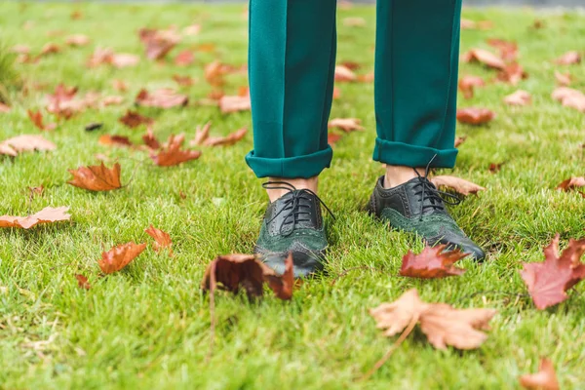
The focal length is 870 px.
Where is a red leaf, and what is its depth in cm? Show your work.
Location: (432, 263)
Edges: (401, 267), (467, 254)
Span in pixels = sqrt((467 - 401)^2 + (267 - 254)^2) = 67 px
Physical span: about 11.3 cm
Depth = focal length * physical span / span in pixels = 870 * 11.3 / 67 = 146.7 cm
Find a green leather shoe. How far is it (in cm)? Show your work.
Location: (421, 214)
Edges: (375, 186), (485, 253)
Span in pixels = sqrt((485 - 375)^2 + (253 - 186)^2) = 129 px
Physical span: about 24.9 cm
Depth = focal length * physical span / span in pixels = 870 * 24.9 / 129 = 167.9 cm
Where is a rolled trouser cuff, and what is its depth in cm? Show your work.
Location: (291, 165)
Edges: (250, 167), (331, 162)
Span in pixels = sqrt((331 - 250)^2 + (167 - 162)^2) = 81 px
Physical span: about 15.1 cm
Depth = focal length * physical span / span in pixels = 870 * 15.1 / 81 = 162.2 cm
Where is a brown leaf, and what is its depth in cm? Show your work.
Location: (435, 321)
Edges: (370, 310), (487, 329)
Span in pixels = sqrt((487 - 370)^2 + (329 - 310)^2) = 119 px
Physical span: about 18.2 cm
Depth = focal length * physical span / span in pixels = 870 * 18.2 / 119 = 133.1 cm
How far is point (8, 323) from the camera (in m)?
1.38
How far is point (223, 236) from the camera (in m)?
1.66
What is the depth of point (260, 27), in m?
1.55
